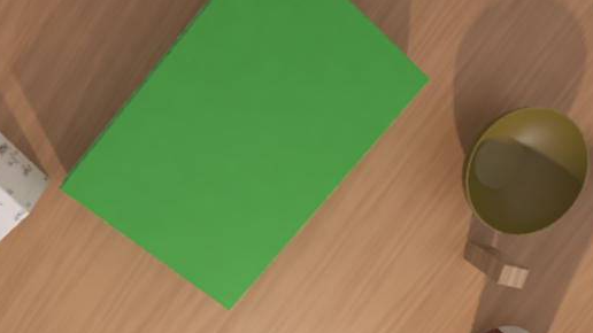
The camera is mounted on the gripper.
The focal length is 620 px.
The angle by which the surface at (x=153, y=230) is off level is 0°.
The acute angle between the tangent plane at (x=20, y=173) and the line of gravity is 0°.
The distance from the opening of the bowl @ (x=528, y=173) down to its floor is 0.042 m.
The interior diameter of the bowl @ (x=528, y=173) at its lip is 0.103 m.
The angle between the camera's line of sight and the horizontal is 72°.
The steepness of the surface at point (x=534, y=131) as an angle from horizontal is 45°.
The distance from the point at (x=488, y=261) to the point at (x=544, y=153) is 0.104 m.
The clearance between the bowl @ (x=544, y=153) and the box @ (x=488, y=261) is 0.021 m.
